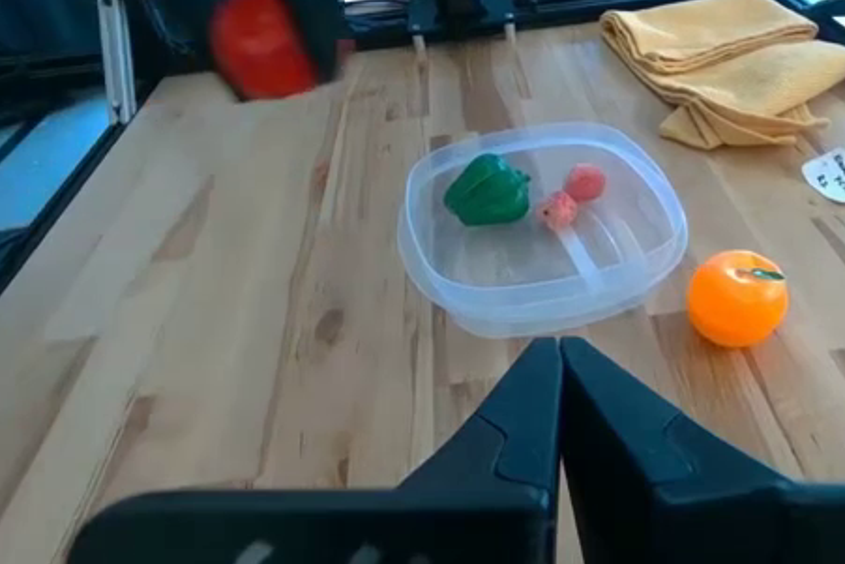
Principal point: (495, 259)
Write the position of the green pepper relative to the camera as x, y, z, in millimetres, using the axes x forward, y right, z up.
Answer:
(416, -5, 49)
